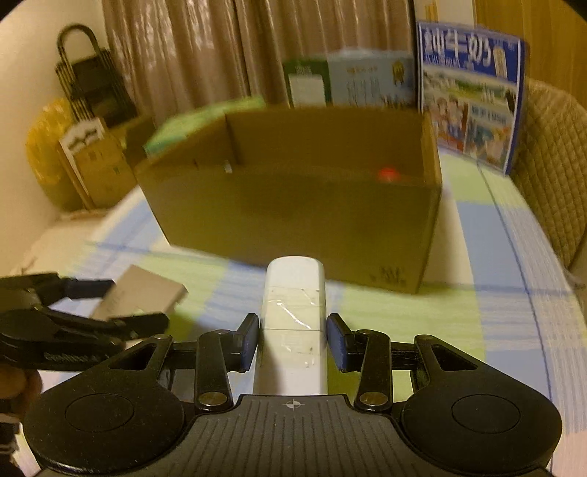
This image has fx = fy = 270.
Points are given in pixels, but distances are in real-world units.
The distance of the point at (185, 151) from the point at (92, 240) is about 275 millimetres.
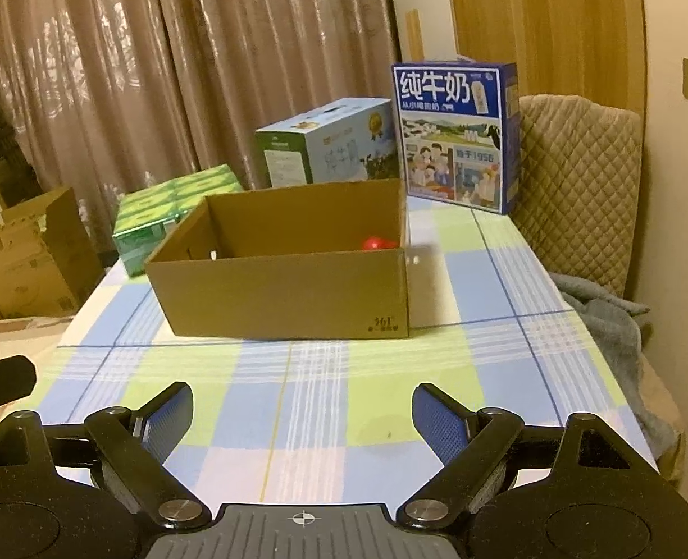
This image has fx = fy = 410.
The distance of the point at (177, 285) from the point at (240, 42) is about 1350 millimetres.
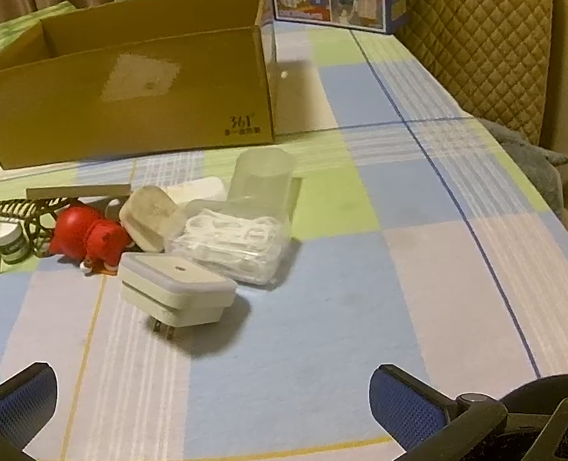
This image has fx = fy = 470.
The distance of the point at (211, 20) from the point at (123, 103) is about 218 millimetres.
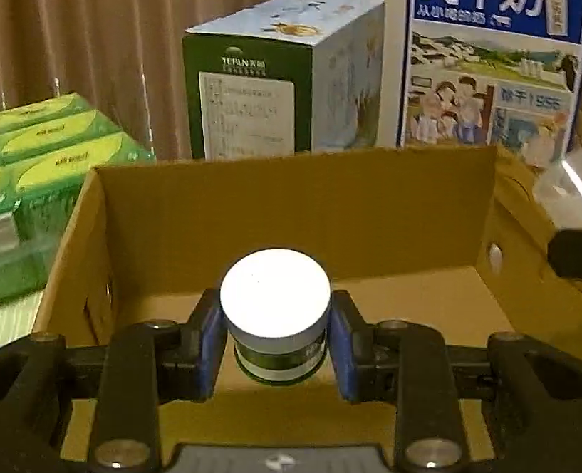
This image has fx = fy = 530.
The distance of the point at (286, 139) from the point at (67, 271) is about 237 millimetres.
